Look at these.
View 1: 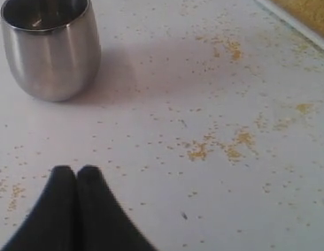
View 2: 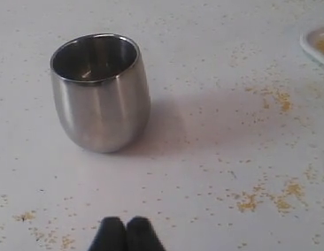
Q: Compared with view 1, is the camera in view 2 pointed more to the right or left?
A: Left.
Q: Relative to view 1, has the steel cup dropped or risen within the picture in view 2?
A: Dropped.
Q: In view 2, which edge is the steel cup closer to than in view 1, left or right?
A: Right.
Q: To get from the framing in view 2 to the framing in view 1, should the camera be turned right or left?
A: Right.
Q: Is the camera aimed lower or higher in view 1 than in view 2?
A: Lower.
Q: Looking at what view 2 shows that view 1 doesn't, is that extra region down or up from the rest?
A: Up.
